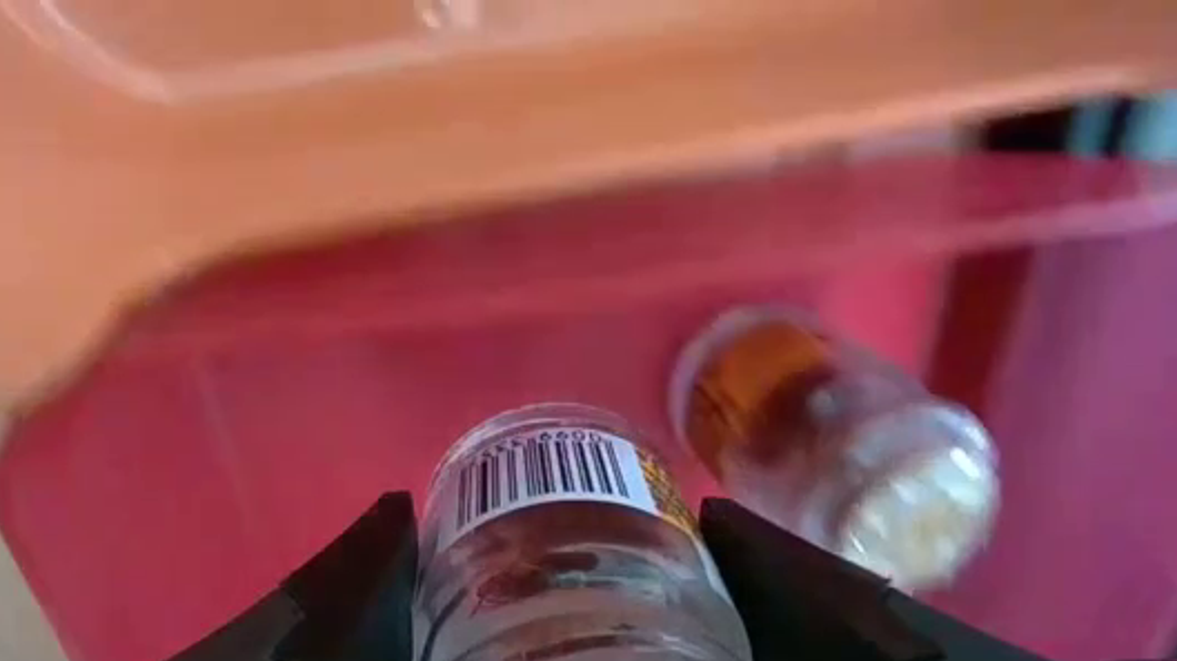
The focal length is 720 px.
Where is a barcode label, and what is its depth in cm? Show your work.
Position in the image: (552, 466)
Edge pixels: (453, 495), (640, 465)
Size in the image = √((640 − 453)² + (495 − 465)²) = 189 px
Physical size ≈ 2.5 cm
Distance = focal length × physical size / size in the image = 720 × 2.5 / 189 = 9.5 cm
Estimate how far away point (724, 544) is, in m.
0.094
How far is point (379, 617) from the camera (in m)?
0.078
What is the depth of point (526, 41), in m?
0.120
